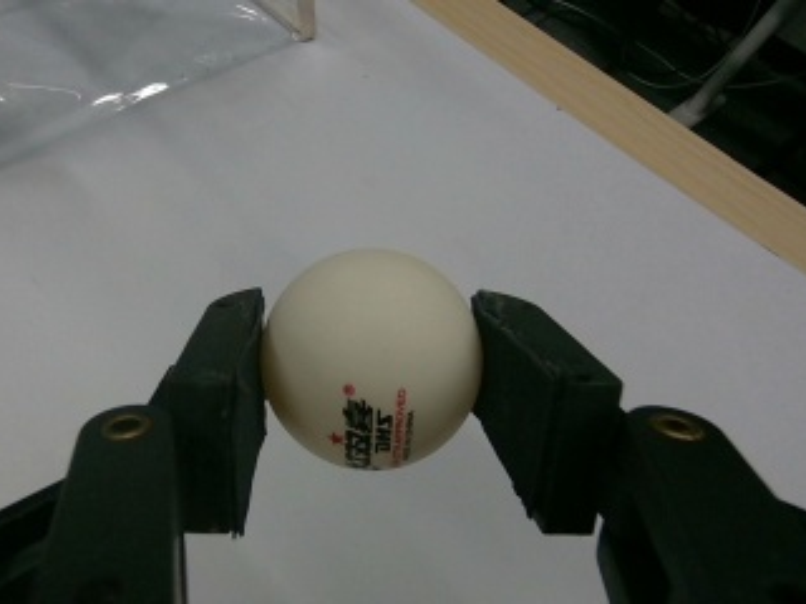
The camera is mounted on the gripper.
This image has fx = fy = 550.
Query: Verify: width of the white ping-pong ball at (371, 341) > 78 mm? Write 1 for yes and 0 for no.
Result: 0
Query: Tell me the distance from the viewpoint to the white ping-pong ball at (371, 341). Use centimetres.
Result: 8.0 cm
